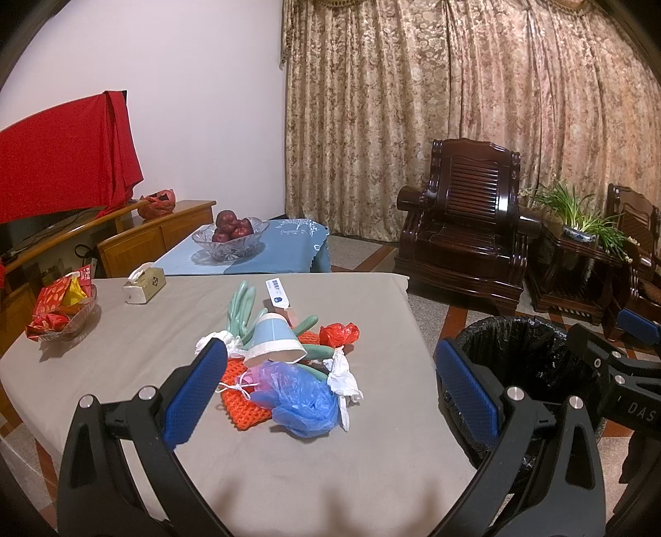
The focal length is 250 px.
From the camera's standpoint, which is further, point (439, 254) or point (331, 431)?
point (439, 254)

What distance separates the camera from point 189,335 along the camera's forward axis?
0.447 m

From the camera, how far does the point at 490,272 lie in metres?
1.192

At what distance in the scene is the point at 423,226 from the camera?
1458 mm

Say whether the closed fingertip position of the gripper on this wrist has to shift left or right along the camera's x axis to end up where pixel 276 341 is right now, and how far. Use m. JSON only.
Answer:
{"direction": "left", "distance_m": 0.074}

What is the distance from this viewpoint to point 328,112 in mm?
2104

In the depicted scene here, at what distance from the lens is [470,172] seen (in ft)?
5.215

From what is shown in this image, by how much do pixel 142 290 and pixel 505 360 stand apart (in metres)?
0.874

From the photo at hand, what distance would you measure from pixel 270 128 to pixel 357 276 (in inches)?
89.54

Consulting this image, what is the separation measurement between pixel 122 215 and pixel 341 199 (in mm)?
1920

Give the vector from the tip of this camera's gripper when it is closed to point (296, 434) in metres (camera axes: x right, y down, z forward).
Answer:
(-0.044, 0.164, 0.131)

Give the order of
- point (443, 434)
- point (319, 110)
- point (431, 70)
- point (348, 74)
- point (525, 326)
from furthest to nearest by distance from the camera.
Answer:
point (319, 110) > point (348, 74) > point (431, 70) > point (525, 326) > point (443, 434)

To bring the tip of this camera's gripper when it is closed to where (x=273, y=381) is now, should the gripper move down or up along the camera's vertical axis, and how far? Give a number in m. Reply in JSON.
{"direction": "down", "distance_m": 0.098}

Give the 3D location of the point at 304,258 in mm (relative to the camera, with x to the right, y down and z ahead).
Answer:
(-92, -42, 832)

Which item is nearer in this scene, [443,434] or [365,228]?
[443,434]

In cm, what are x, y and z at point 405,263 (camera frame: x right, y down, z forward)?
(43.0, -4.7, 146.4)

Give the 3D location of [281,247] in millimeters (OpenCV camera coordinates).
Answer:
(-179, -84, 876)

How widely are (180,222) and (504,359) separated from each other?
1624 mm

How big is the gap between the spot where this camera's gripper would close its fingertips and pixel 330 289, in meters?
0.482

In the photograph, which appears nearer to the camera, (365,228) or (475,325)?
(475,325)

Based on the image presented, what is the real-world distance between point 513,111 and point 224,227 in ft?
7.113

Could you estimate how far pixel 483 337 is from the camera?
15.99 inches

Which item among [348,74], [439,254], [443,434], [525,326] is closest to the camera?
[443,434]

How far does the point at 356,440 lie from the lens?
0.267m

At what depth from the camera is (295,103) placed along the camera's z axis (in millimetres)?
2256

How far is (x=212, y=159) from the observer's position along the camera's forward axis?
1.789 metres

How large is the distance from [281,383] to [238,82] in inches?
97.49
